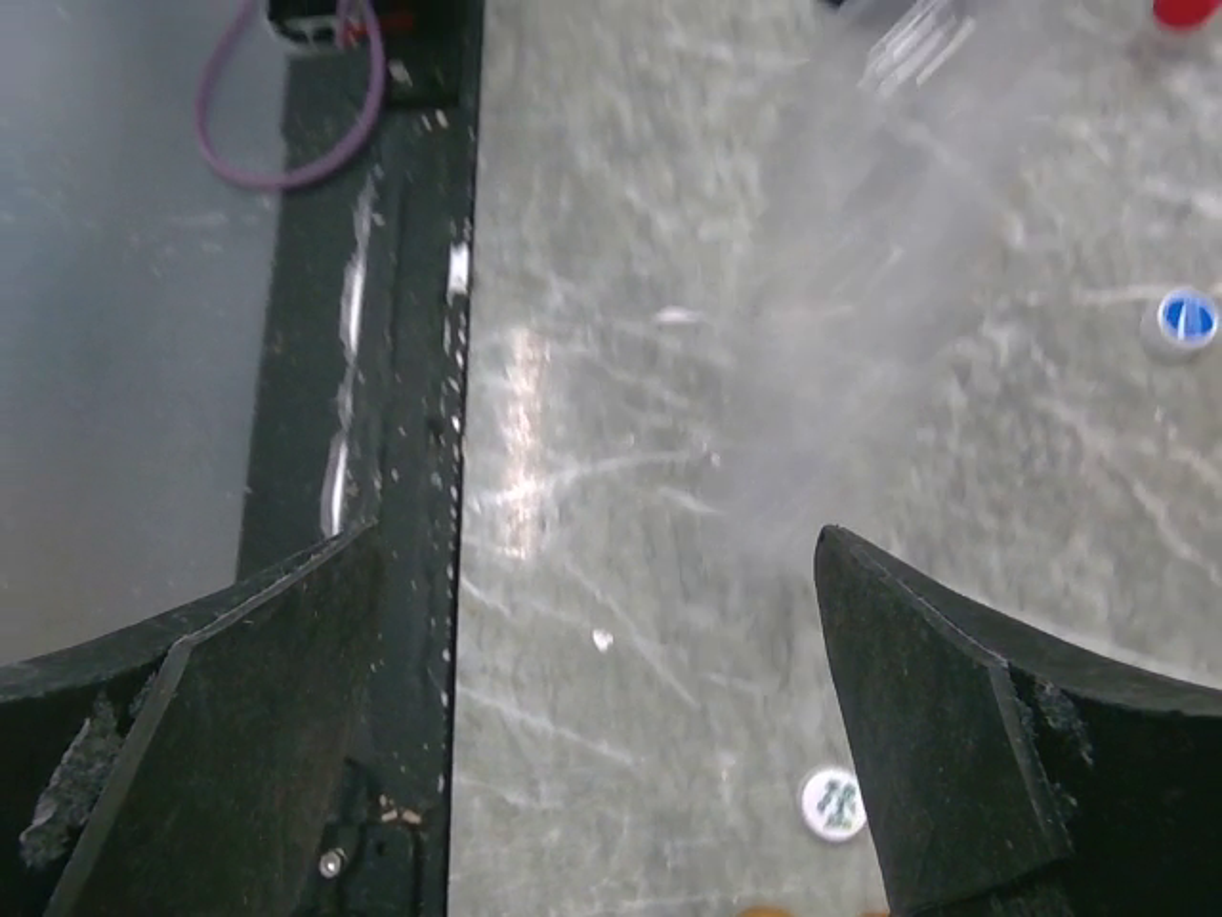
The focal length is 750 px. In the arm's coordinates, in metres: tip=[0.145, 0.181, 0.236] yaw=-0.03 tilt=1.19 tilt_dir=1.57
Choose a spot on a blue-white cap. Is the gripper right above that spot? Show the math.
Blue-white cap: at (1186, 310)
Going straight down, the gripper lands at: (653, 637)
Offset right in the image: about 0.283 m
Offset up in the image: about 0.168 m
Image right, in the arm's axes = (cos(yaw), sin(yaw)) = (cos(-0.03), sin(-0.03)) = (1.000, -0.030)
Image up, in the arm's axes = (-sin(yaw), cos(yaw)) = (0.030, 1.000)
Move = offset right * image right + offset up * image up = 0.283 * (1.000, -0.030) + 0.168 * (0.030, 1.000) = (0.288, 0.160) m
New position = tip + move = (0.145, 0.181) + (0.288, 0.160) = (0.433, 0.341) m
Distance to move = sqrt(0.288^2 + 0.160^2) = 0.329 m
Lined up (within 0.02 m)? 0.329 >= 0.02, so no
